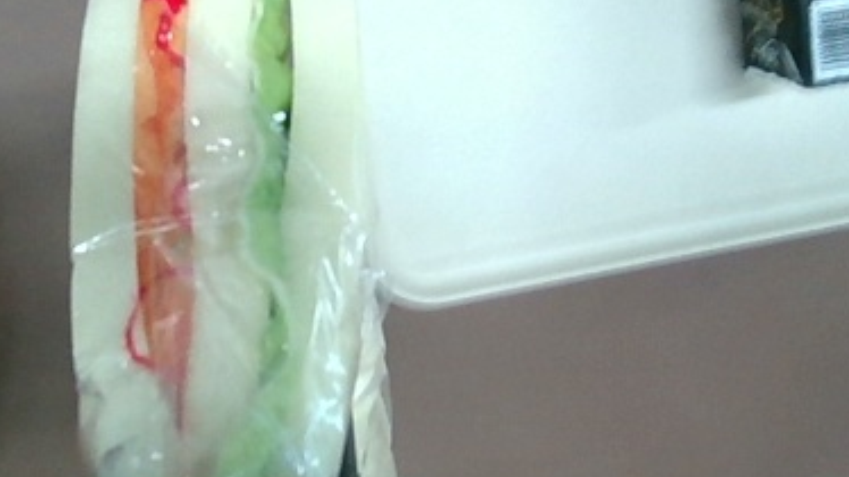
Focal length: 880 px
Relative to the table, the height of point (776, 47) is 0.031 metres.
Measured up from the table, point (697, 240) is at 0.000 metres.
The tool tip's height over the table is 0.240 metres.
